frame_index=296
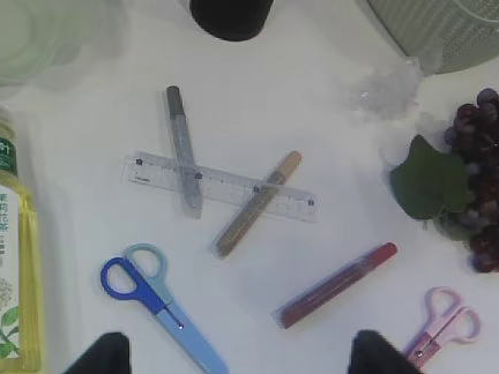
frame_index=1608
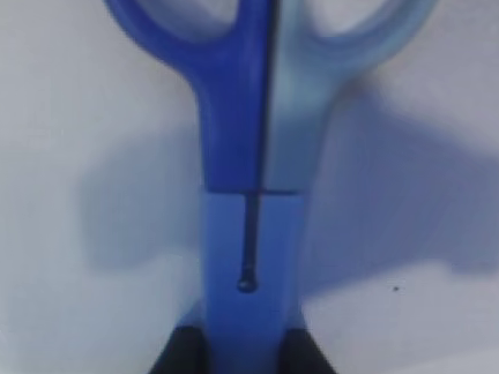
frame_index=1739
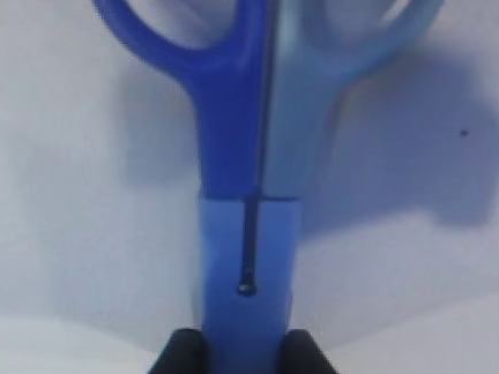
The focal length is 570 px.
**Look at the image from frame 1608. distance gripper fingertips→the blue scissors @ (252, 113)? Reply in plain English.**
Around 5.7cm to the blue scissors @ (252, 113).

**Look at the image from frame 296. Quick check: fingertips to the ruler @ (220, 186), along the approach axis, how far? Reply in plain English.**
35.4cm more.

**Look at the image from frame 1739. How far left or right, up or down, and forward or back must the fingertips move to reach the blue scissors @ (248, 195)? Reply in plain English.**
The fingertips need to go 0.1cm to the right, 4.3cm up and 1.0cm back.

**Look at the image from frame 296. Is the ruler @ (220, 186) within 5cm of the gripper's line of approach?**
nope

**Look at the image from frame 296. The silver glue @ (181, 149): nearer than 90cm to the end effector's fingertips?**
yep

